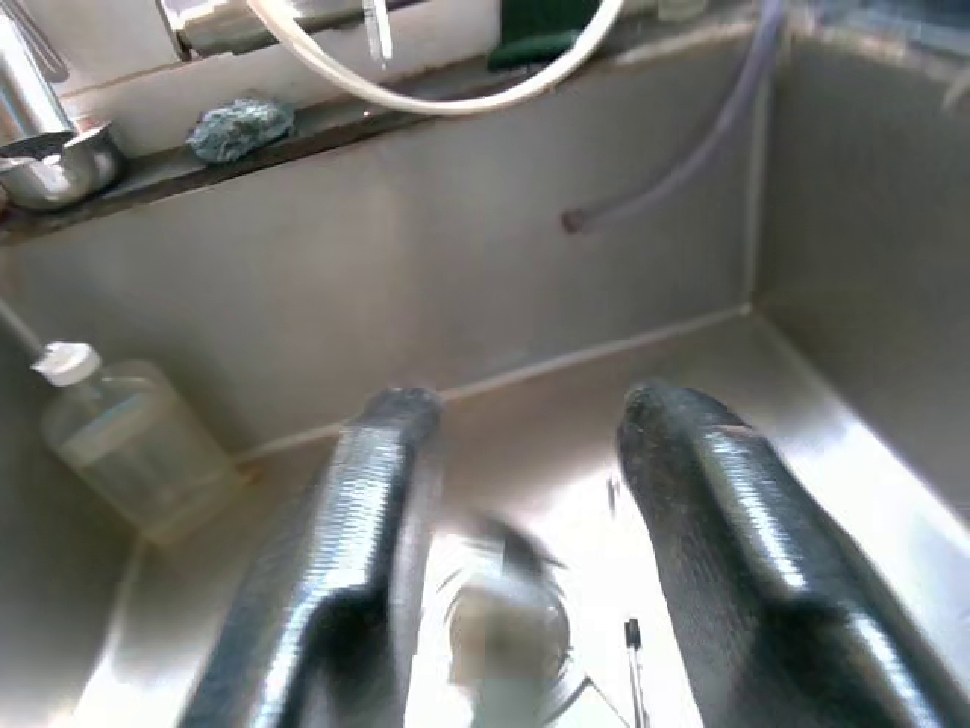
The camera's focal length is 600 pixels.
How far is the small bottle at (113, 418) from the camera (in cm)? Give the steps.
True span: about 16.6 cm
Opposite edges: (46, 351), (211, 516)
Span in the image = sqrt((211 - 46)^2 + (516 - 351)^2) = 233 px
Depth = focal length * true span / span in the image = 600 * 16.6 / 233 = 42.7 cm
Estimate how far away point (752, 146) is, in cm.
41.0
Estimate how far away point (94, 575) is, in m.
0.402
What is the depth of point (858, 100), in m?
0.315
